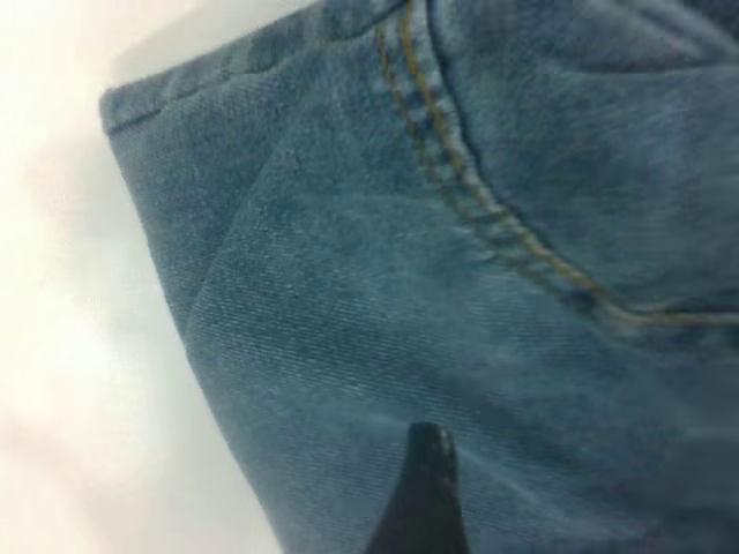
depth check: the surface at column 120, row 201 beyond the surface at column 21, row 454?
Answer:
No
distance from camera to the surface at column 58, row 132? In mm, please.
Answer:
Estimated at 207 mm.
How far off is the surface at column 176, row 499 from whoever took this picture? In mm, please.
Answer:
230 mm or so.
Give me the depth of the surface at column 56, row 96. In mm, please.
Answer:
About 205 mm.
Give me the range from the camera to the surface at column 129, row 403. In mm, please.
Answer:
225 mm or so.
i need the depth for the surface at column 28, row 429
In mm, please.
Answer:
236 mm or so.
